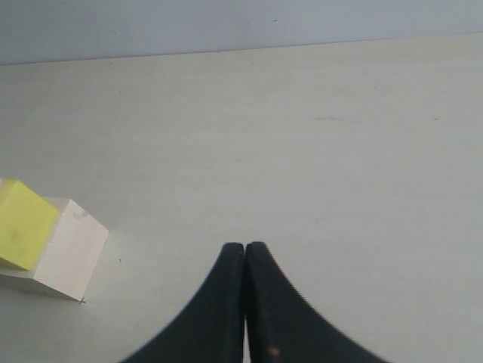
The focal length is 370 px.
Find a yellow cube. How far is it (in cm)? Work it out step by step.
Pixel: (27, 215)
Opposite edges: (29, 188), (29, 269)
Apparent size = 269 - 188 = 81 px
Actual size ~ 7.1 cm
Distance = focal length * actual size / apparent size = 370 * 7.1 / 81 = 32.4 cm
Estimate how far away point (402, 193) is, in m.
0.39
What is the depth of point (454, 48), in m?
0.49
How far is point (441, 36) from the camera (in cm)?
50.7
